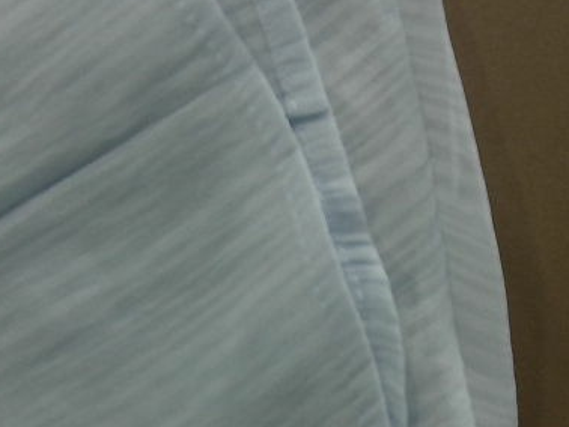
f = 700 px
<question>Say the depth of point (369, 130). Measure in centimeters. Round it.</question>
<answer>Maybe 16 centimeters.</answer>
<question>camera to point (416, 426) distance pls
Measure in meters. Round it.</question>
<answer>The depth is 0.15 meters.</answer>
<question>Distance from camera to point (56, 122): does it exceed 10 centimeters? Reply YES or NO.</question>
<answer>YES.</answer>
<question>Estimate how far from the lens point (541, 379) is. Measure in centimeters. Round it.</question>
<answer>Approximately 16 centimeters.</answer>
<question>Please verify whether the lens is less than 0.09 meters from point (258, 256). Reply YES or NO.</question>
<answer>NO.</answer>
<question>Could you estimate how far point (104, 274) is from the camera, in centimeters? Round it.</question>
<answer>That's 16 centimeters.</answer>
